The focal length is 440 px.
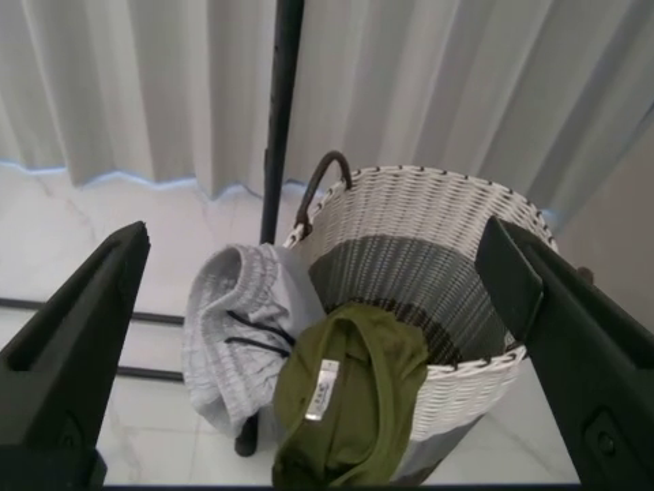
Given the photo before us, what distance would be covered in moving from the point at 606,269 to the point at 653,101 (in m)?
0.480

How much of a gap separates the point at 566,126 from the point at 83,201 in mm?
1406

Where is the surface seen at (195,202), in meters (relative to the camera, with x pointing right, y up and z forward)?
(-0.401, 0.130, 1.304)

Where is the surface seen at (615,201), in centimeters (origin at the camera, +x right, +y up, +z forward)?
(72.2, 11.2, 118.3)

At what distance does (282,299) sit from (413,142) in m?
0.957

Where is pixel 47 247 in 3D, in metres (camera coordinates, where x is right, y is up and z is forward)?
(-0.730, -0.006, 1.073)

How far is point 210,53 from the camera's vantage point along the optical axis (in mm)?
1073

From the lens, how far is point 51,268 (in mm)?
1027

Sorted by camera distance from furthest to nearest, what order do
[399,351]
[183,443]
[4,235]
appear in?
1. [4,235]
2. [183,443]
3. [399,351]

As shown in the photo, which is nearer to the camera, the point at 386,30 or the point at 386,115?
the point at 386,30

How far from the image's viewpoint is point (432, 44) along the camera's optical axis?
1124mm

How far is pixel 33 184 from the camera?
1.236 metres

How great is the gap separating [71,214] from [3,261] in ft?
0.725

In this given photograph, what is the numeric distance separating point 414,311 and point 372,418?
0.538 metres

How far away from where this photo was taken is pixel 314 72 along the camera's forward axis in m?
1.160

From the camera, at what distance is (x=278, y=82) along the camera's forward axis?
21.70 inches

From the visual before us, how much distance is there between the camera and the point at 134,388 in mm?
839

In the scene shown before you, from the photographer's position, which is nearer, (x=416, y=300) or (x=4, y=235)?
(x=416, y=300)

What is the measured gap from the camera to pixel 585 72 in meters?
1.209

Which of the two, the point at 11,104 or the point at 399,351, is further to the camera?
the point at 11,104

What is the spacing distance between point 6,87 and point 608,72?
1.610 m

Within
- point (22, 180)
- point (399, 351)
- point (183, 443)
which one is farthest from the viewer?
point (22, 180)

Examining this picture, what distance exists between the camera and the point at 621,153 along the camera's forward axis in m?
1.197
